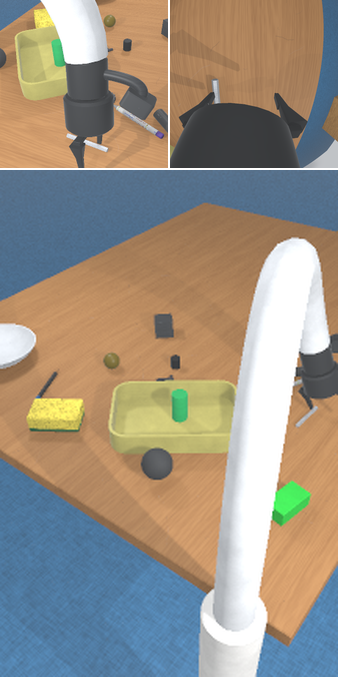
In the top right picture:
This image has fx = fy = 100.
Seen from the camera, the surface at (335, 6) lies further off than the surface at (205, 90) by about 759 millimetres.
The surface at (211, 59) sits 106 millimetres from the camera.
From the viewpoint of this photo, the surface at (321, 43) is 147 millimetres away.
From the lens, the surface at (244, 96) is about 136 millimetres away.
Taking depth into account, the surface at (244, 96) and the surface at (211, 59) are 64 millimetres apart.
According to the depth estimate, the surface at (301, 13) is 117 millimetres from the camera.
